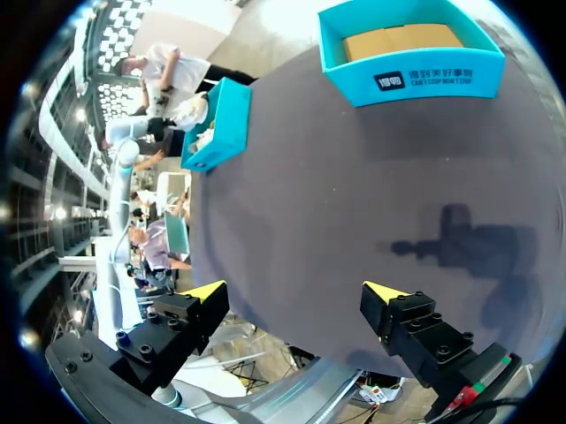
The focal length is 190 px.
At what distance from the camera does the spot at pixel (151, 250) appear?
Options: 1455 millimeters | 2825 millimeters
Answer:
1455 millimeters
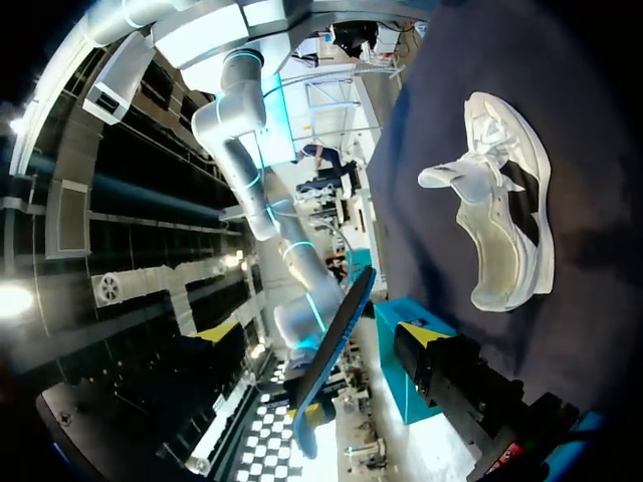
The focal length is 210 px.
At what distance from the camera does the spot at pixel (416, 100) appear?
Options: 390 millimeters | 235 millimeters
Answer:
390 millimeters
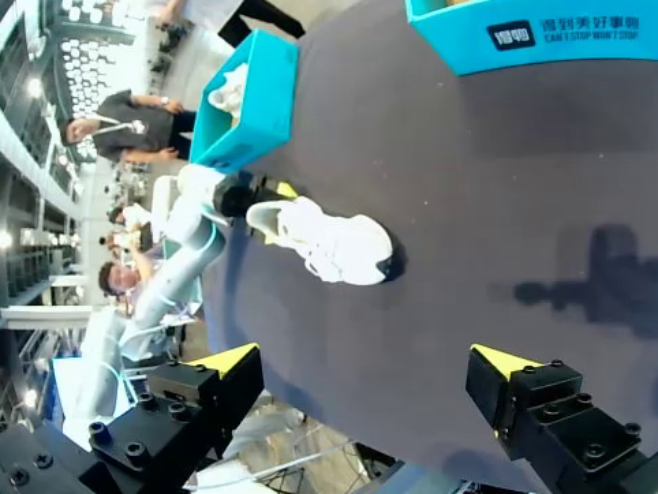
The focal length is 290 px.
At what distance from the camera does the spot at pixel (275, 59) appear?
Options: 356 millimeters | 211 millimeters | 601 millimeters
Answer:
601 millimeters
